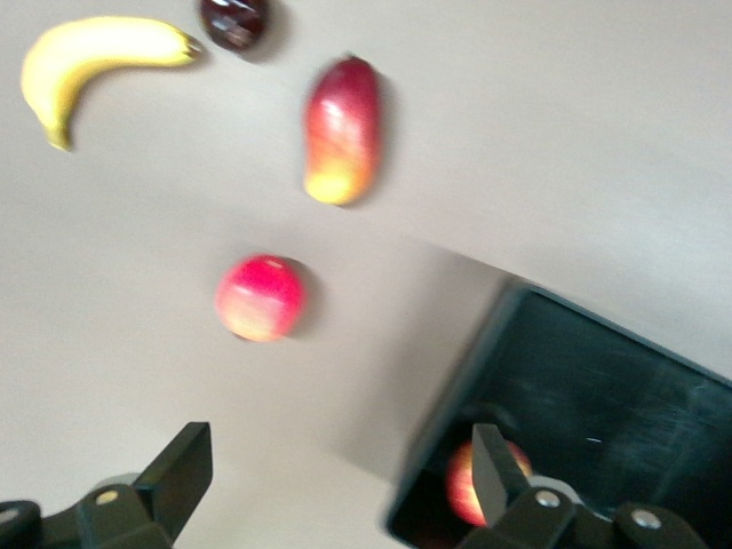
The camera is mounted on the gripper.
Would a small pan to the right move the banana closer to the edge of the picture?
yes
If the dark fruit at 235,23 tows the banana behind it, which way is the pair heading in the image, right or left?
right
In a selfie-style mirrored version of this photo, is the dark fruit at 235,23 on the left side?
no
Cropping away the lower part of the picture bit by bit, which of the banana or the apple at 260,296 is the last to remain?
the banana
